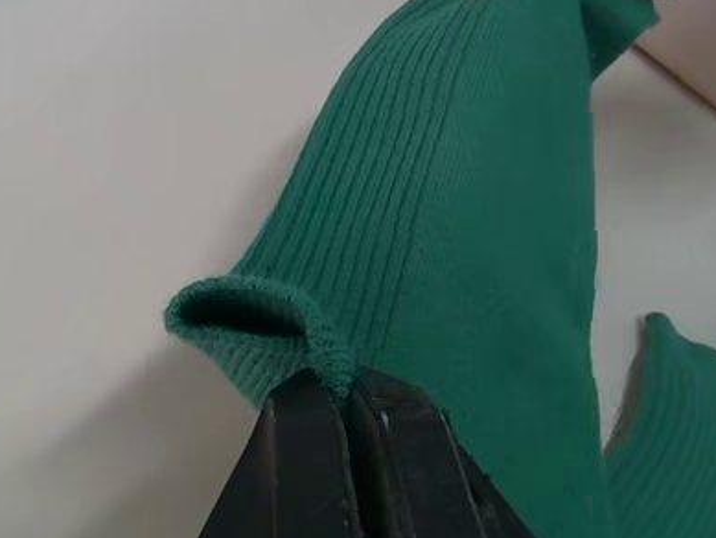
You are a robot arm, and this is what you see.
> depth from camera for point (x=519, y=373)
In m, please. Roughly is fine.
0.14 m
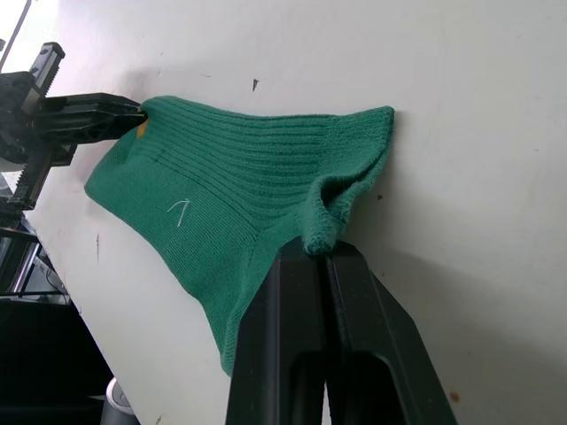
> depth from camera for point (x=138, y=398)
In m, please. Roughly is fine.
0.16 m
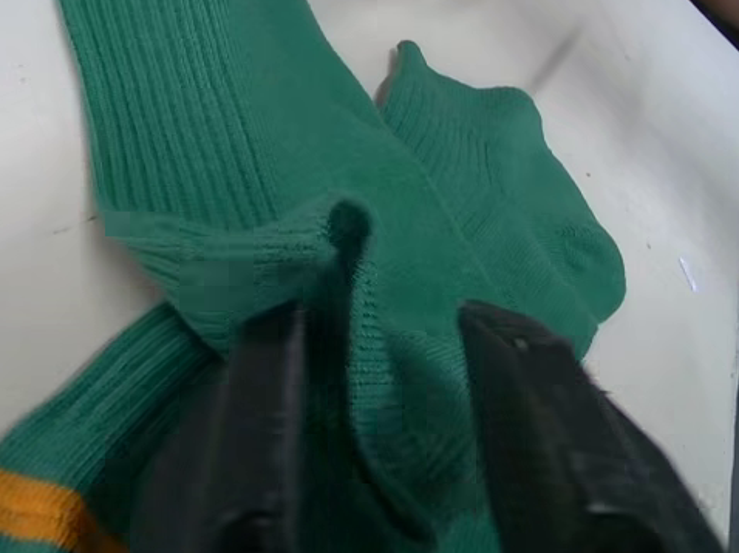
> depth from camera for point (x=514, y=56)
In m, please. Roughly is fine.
0.27 m
